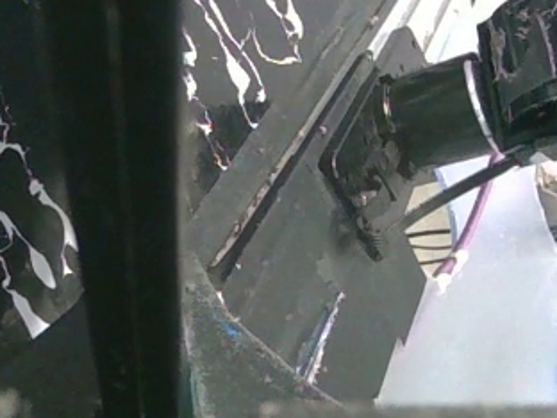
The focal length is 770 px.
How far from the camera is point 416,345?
470 millimetres

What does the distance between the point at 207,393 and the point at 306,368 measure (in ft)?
0.95

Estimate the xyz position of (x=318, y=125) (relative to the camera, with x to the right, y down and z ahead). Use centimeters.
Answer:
(2.1, -4.7, 43.5)

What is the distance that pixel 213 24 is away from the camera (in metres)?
0.37

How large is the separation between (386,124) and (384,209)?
54 millimetres

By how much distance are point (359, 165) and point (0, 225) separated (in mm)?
256

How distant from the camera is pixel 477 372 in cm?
54.1

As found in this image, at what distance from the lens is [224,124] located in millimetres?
355

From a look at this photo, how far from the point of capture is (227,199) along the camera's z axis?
34.6 centimetres

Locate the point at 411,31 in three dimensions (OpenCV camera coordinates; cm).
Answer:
(9.7, -13.3, 59.0)

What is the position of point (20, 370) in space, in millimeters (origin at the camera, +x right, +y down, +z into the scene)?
(-29, 18, 84)

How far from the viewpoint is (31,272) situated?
241 mm

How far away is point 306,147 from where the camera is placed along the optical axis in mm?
417

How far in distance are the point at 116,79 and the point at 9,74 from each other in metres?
0.22

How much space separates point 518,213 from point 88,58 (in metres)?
0.70

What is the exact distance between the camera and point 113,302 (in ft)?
0.20

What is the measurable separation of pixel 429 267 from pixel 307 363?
0.560 feet

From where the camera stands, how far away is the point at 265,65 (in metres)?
0.40
